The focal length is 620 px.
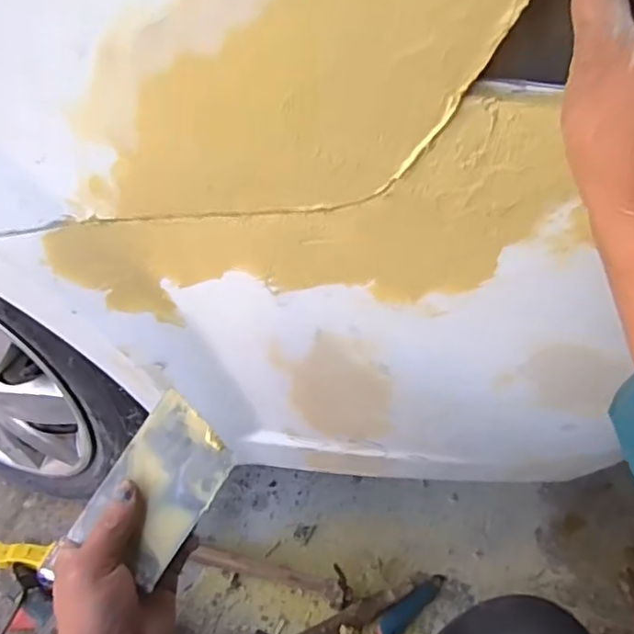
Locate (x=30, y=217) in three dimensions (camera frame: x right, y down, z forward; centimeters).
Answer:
(-25.5, -8.6, 55.6)

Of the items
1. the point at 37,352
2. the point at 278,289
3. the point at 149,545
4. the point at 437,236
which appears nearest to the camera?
the point at 149,545

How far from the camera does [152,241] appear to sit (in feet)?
1.77

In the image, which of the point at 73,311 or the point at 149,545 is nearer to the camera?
the point at 149,545

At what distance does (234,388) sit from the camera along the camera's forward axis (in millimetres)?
676

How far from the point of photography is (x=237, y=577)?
3.207ft

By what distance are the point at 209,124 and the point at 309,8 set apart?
0.10 meters

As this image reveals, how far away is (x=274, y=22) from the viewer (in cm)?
40.7

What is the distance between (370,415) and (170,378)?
8.57 inches

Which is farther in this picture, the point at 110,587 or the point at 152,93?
the point at 152,93

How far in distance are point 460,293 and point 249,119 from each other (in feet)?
0.68

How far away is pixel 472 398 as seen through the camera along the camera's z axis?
59.6 centimetres

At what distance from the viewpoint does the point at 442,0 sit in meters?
0.39

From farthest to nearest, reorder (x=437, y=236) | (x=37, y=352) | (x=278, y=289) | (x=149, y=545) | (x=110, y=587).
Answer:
(x=37, y=352)
(x=278, y=289)
(x=437, y=236)
(x=149, y=545)
(x=110, y=587)

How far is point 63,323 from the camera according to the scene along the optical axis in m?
0.61

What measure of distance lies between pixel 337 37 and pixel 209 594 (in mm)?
846

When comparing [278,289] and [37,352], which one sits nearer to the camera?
[278,289]

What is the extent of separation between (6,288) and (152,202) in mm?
194

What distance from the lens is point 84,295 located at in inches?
23.13

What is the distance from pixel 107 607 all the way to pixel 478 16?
1.384 ft

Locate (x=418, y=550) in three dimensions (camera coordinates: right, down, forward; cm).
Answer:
(17.5, 40.4, 102.1)

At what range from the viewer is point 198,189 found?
1.629 feet

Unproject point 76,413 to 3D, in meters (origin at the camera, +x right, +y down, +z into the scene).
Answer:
(-0.323, 0.131, 0.802)
